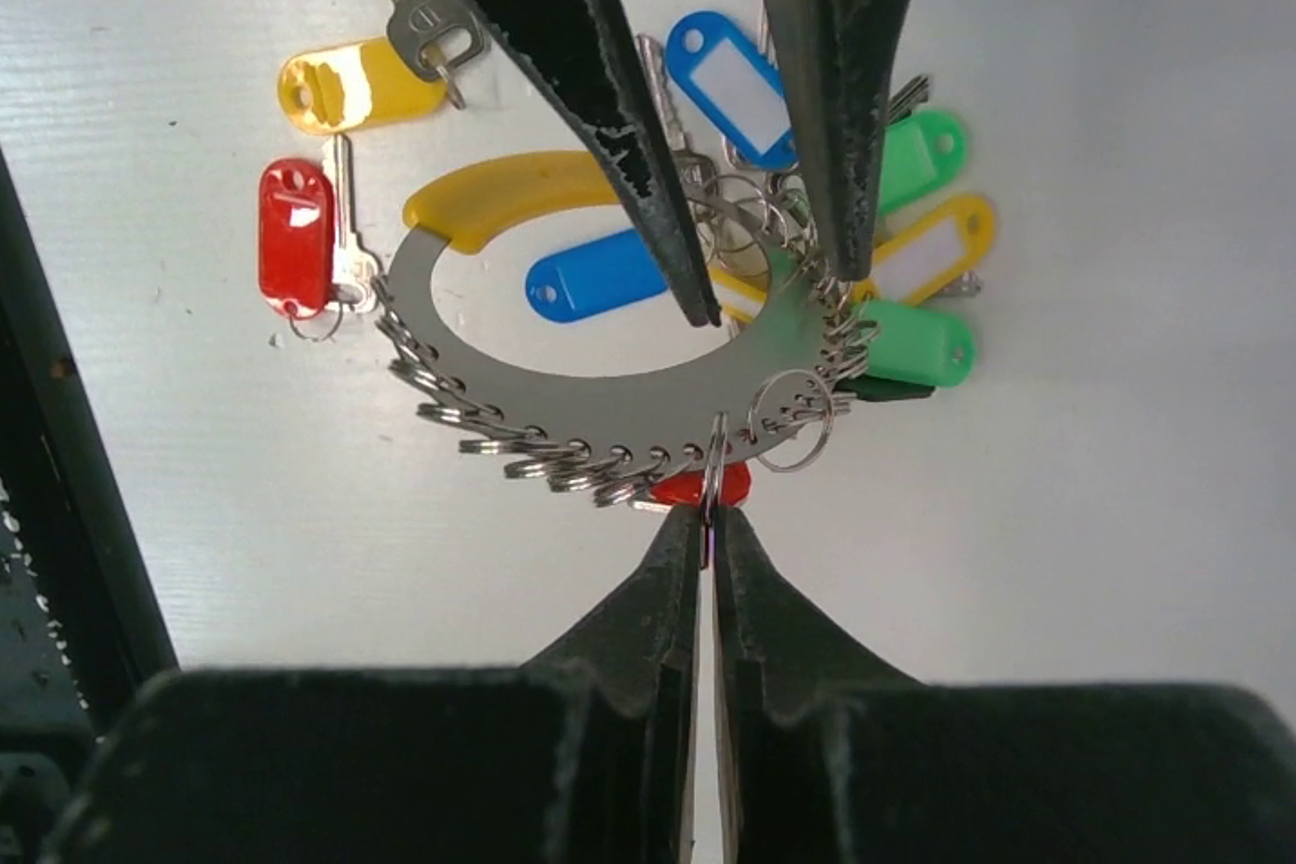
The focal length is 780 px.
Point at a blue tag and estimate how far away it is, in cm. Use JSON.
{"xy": [599, 276], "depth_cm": 23.9}
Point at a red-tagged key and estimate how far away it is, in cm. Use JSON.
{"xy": [294, 185], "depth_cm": 23.3}
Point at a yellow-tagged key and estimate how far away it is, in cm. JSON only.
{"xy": [348, 86], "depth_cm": 22.0}
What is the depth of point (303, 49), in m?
0.220
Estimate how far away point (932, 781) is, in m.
0.031
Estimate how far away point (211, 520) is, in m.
0.280
